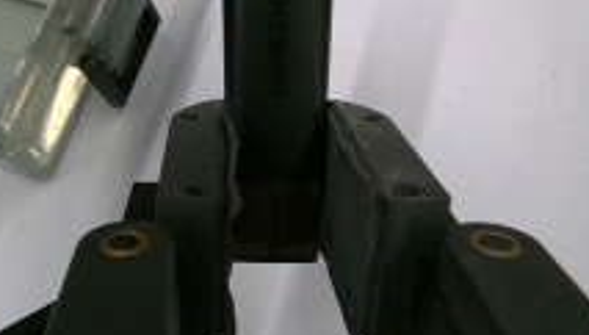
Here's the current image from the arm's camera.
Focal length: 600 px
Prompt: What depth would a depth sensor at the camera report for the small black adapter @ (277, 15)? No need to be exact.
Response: The depth is 88 mm.

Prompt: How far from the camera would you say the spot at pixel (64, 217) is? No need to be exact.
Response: 146 mm from the camera.

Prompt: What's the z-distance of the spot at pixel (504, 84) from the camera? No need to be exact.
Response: Looks like 162 mm.

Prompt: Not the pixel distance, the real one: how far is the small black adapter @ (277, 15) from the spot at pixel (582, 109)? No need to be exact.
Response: I'd say 105 mm.

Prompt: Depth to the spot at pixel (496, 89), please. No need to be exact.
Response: It's roughly 161 mm from the lens.

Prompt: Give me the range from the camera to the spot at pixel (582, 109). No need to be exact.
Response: 161 mm, roughly.

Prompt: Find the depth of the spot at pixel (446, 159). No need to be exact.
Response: That's 155 mm.

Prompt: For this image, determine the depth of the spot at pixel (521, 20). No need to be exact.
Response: That's 167 mm.

